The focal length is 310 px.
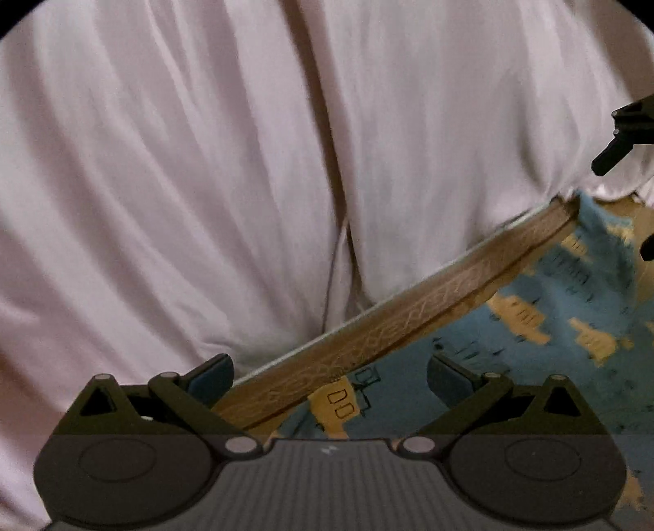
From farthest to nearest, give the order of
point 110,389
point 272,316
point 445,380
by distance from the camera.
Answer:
point 272,316 → point 445,380 → point 110,389

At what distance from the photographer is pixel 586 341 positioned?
0.621 feet

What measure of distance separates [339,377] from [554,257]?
0.889 ft

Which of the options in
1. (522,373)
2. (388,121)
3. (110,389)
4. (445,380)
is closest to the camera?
(110,389)

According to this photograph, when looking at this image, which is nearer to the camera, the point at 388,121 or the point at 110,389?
the point at 110,389

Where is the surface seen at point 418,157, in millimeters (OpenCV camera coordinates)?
(80, -114, 257)

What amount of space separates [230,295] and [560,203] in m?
0.458

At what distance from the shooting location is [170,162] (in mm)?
196

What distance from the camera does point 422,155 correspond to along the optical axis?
258mm

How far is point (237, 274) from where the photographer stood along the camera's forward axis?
254 mm

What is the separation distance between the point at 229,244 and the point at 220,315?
2.74 inches

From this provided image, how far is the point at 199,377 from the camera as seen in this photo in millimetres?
100

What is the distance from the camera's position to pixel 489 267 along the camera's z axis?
28.6 centimetres

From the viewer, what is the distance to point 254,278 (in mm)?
260

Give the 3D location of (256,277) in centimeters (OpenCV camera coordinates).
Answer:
(-6.8, -0.1, 26.0)

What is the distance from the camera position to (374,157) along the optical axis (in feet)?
0.777

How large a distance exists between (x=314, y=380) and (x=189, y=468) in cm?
20.6

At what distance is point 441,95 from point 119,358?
1.311ft

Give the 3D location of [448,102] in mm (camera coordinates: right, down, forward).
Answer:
(116, -176, 246)

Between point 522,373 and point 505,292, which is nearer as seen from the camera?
point 522,373

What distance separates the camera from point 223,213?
8.98 inches

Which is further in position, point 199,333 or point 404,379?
point 199,333

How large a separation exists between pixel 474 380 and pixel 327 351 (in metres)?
0.181
